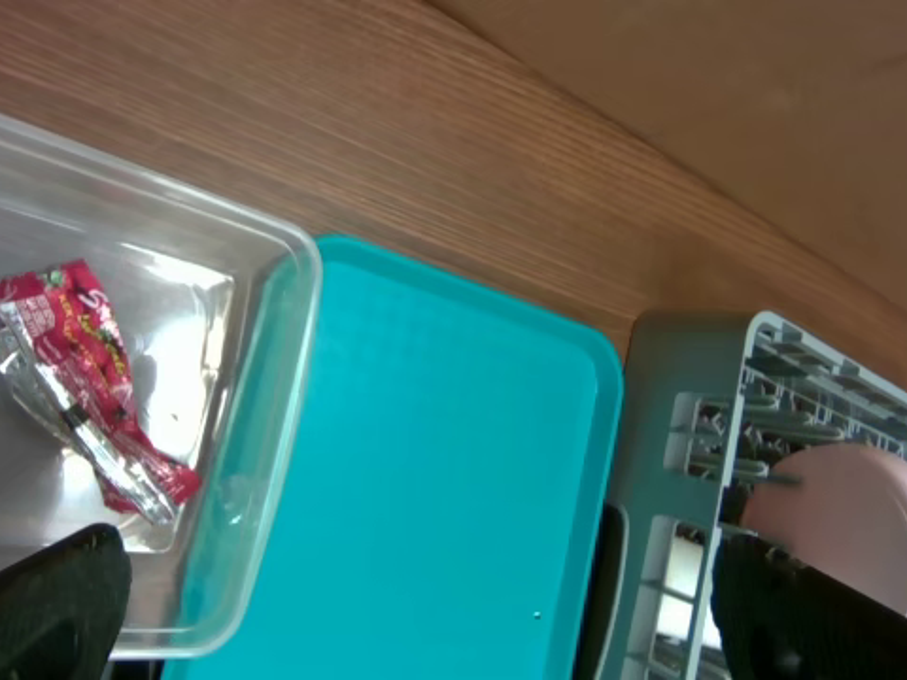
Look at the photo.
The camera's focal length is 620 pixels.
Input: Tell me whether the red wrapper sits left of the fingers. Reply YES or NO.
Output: YES
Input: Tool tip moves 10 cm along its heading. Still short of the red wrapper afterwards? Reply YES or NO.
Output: YES
